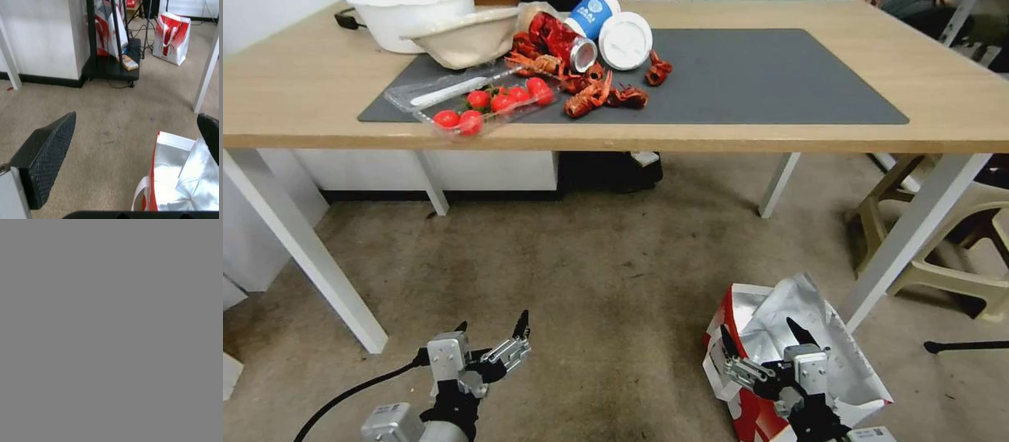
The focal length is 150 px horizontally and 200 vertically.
does point [81, 180] sit closer to the lens than the bag at pixel [171, 170] does
Return a boolean.
False
In terms of depth, which comes first from the camera: point [146, 101] or point [180, 166]?
I'd say point [180, 166].
Measure how much further back point [196, 104] is relative to point [109, 205].
It's 12.2 in farther away.
Distance of point [166, 99] from the lens?
38.7 in or so.
Give me the depth of point [127, 159].
It's roughly 27.1 in from the lens.
